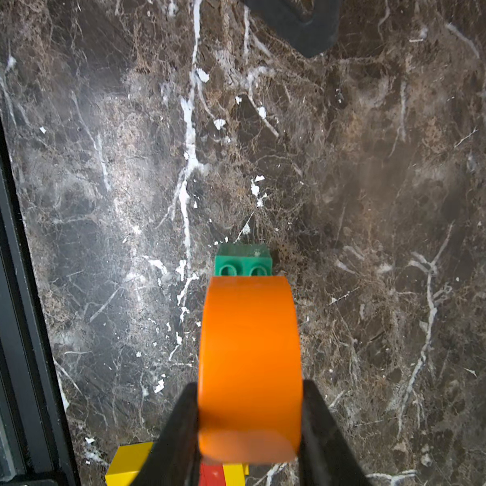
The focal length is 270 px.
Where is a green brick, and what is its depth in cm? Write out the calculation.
Location: (241, 260)
Edges: (214, 259), (271, 259)
Size in the image = 271 - 214 = 57 px
Physical size ~ 3.1 cm
Depth = focal length * physical size / size in the image = 270 * 3.1 / 57 = 14.7 cm
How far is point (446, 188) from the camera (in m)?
0.261
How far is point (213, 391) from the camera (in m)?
0.084
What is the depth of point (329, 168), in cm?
25.4
